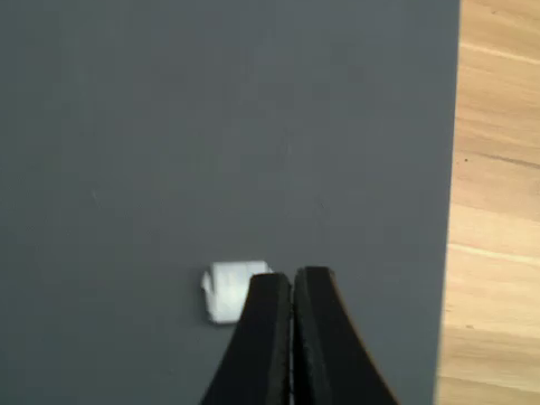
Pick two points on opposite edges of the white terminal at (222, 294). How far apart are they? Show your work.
Physical span ≈ 2.8 cm
Edges: (208, 315), (245, 261)
Span in the image = sqrt((245 - 208)^2 + (315 - 261)^2) = 65 px
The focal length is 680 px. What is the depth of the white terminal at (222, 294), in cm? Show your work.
Distance from the camera = focal length * physical span / span in the image = 680 * 2.8 / 65 = 29.3 cm
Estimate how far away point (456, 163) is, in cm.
34.1
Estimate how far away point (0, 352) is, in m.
0.265
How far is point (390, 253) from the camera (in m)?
0.319
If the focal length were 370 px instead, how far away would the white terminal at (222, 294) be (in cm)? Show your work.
Distance from the camera = focal length * physical span / span in the image = 370 * 2.8 / 65 = 15.9 cm
